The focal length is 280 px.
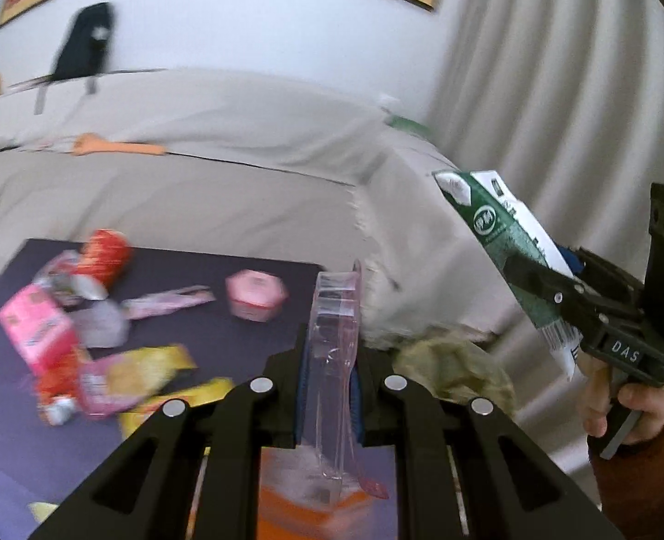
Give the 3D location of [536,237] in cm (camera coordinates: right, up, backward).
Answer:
(14.7, 2.2, -16.3)

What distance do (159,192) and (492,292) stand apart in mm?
782

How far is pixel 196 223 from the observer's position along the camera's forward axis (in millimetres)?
529

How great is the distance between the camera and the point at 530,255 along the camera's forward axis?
14.1 cm

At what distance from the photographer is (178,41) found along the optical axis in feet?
2.354

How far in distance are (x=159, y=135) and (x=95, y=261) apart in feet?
2.303

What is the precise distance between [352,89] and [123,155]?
90.1 cm

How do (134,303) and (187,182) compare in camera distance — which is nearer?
(134,303)

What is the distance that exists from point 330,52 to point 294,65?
0.151m

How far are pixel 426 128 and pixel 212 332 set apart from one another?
3.314 feet

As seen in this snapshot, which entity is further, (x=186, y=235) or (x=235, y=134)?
(x=235, y=134)

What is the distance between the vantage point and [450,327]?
0.538 m

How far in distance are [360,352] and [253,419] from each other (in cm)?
4.5

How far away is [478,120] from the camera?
71.2 cm

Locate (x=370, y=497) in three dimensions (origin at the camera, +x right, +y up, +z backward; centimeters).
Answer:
(3.9, -22.5, -20.9)

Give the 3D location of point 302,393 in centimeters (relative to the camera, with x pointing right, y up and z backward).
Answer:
(-0.9, -3.7, -7.8)

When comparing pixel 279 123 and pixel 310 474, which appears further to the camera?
pixel 279 123

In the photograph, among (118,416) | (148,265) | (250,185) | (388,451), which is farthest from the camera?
(250,185)

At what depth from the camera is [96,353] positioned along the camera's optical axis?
0.757ft

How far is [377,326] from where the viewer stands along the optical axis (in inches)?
19.41

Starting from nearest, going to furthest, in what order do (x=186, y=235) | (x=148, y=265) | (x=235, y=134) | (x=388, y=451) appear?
1. (x=388, y=451)
2. (x=148, y=265)
3. (x=186, y=235)
4. (x=235, y=134)

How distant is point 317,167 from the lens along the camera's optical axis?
908 millimetres

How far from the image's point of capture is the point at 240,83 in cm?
73.6
